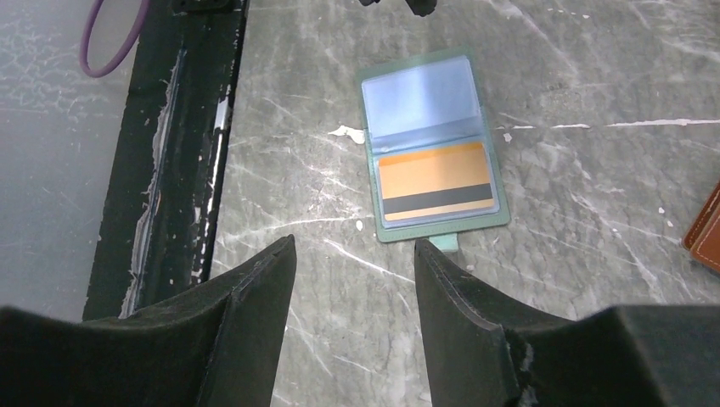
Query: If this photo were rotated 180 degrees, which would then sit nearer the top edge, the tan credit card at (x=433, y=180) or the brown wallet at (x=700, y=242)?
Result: The brown wallet.
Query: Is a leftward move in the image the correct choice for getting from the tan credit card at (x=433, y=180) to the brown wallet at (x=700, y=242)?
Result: No.
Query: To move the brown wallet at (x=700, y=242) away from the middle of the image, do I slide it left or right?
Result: Right.
